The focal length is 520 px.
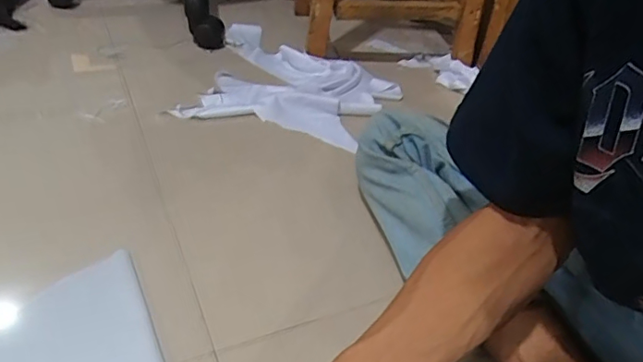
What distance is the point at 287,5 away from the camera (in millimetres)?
1180

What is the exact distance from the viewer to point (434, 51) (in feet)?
3.575

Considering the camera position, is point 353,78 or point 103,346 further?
point 353,78

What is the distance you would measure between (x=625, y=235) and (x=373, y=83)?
63.9 cm

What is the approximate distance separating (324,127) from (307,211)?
0.641 feet

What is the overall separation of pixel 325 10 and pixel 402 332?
0.683m

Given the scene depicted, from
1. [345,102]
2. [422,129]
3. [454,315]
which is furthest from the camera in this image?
[345,102]

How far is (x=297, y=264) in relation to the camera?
574 millimetres

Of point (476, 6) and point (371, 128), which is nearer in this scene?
point (371, 128)

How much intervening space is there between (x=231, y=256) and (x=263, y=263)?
3.8 centimetres

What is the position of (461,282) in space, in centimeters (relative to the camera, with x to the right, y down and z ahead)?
(10.2, 7.4, 37.7)

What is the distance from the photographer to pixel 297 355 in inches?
19.22

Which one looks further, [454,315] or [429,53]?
[429,53]

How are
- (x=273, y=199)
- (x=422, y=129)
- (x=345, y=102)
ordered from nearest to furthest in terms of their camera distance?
(x=422, y=129), (x=273, y=199), (x=345, y=102)

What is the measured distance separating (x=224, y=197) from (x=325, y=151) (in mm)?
175

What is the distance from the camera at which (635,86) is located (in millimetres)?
290

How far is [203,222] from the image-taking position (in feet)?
2.033

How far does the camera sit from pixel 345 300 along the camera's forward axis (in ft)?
1.769

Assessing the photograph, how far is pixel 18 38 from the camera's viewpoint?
959mm

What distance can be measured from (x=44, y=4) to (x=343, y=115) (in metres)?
0.662

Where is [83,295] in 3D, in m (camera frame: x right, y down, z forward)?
(-0.233, 0.113, 0.508)

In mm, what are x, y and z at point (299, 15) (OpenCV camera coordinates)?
(-50, -379, 1184)

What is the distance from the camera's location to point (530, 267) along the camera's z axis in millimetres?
388
